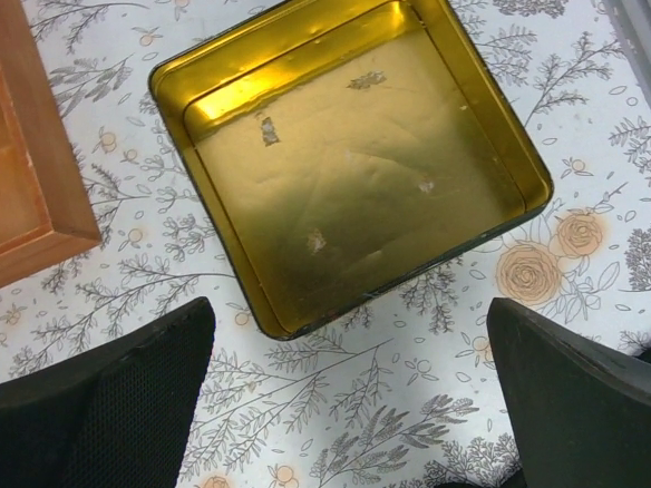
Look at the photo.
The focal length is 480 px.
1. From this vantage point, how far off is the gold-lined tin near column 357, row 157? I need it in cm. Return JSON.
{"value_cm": 30.5}
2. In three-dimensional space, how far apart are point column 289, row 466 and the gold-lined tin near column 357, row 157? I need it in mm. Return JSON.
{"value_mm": 193}
